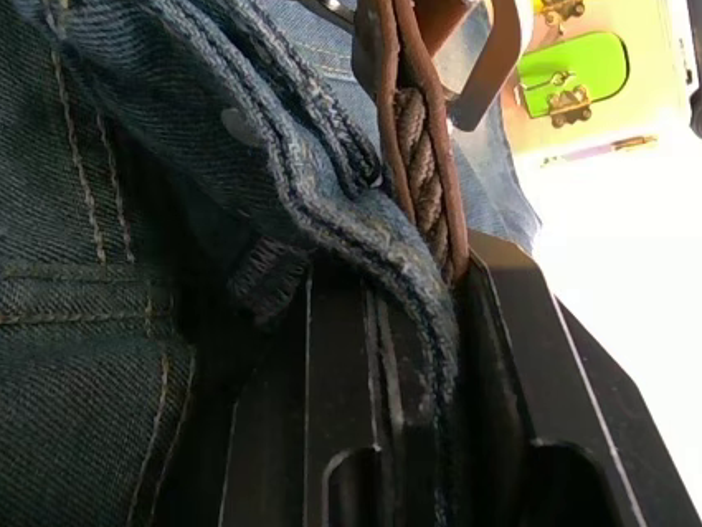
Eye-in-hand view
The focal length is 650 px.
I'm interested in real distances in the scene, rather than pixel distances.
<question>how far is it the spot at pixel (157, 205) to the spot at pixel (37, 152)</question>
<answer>1.8 centimetres</answer>
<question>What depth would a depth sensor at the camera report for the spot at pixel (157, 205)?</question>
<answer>10.1 centimetres</answer>
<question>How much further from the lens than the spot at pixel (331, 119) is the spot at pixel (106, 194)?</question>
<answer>2.3 centimetres</answer>
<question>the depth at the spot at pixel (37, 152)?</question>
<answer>9.1 centimetres</answer>
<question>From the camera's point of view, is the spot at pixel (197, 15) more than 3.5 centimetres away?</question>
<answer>Yes</answer>
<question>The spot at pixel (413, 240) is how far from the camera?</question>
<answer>7.1 centimetres</answer>
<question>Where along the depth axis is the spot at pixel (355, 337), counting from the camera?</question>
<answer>6.5 centimetres</answer>
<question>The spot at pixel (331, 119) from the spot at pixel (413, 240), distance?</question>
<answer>1.7 centimetres</answer>
